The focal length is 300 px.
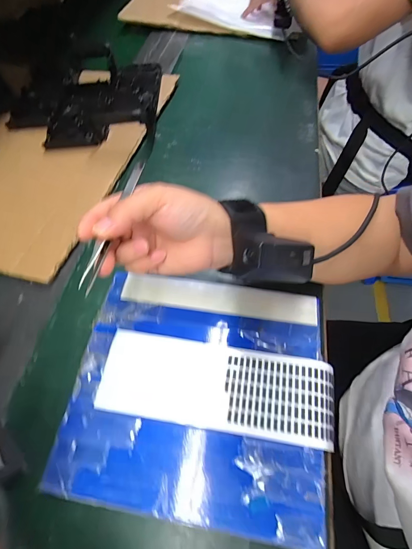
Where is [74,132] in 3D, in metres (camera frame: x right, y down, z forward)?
(-0.199, -0.215, 0.459)

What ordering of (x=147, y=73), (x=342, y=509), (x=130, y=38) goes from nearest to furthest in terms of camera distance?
1. (x=342, y=509)
2. (x=147, y=73)
3. (x=130, y=38)

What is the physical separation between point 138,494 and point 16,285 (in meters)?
0.237

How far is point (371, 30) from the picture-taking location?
44.8 cm

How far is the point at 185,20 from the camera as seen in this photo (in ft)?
2.174

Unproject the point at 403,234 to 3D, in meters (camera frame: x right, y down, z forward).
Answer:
(0.200, -0.040, 0.307)

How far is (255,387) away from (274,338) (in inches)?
1.93

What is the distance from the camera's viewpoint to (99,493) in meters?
0.223

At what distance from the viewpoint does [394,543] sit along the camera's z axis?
0.281 metres

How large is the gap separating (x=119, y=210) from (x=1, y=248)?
21.4 cm

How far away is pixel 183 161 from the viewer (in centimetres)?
43.5

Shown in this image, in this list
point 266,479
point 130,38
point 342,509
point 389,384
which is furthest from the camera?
point 130,38

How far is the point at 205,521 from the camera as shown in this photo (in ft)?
0.701

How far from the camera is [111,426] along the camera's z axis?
24.5 centimetres

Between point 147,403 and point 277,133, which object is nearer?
point 147,403

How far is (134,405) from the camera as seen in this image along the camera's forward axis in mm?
250

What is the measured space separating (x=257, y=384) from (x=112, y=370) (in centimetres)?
12.6

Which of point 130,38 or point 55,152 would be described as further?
point 130,38

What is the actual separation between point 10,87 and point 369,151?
755mm

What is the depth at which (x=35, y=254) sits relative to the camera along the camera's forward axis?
336 mm

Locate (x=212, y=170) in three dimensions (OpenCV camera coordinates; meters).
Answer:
(0.009, -0.146, 0.425)

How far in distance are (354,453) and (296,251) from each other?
0.883 feet
